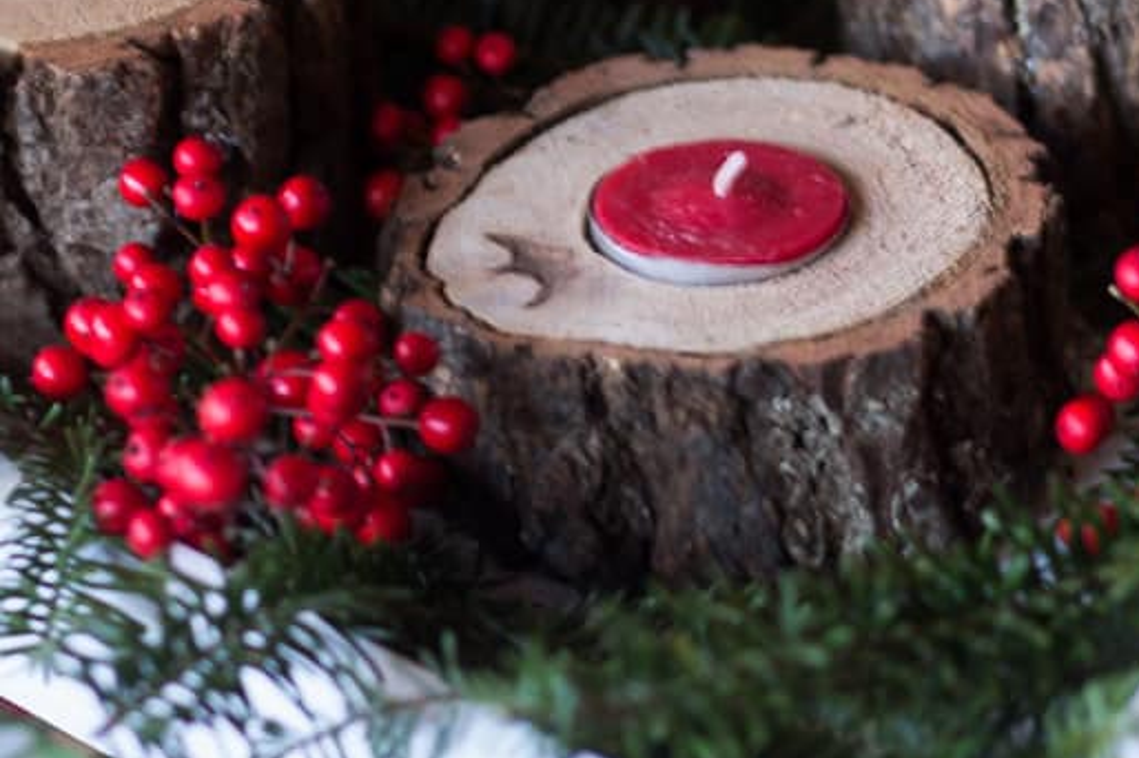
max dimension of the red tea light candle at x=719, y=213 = 0.038 m
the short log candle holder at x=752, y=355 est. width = 0.095 m
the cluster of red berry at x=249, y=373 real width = 0.066 m
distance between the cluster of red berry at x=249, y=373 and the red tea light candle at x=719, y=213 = 0.072 m
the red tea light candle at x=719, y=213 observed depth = 0.601 m
